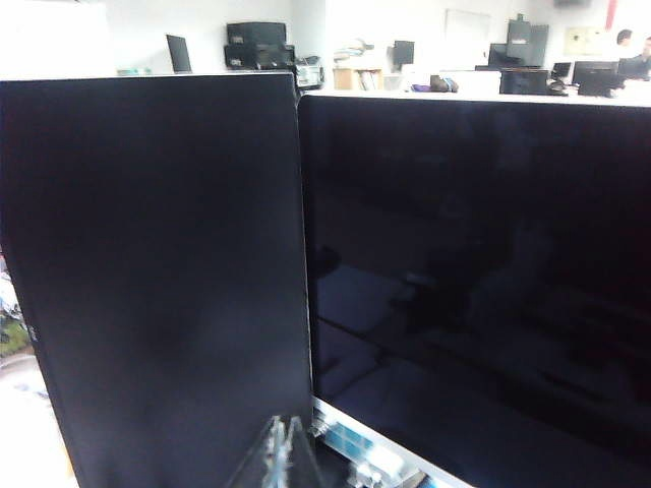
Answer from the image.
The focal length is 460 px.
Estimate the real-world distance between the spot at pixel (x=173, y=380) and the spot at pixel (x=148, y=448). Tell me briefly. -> approx 5.0 inches
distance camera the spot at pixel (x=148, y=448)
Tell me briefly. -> The camera is 25.5 inches from the spot at pixel (x=148, y=448).
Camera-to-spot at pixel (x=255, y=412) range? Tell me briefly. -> 25.2 inches.
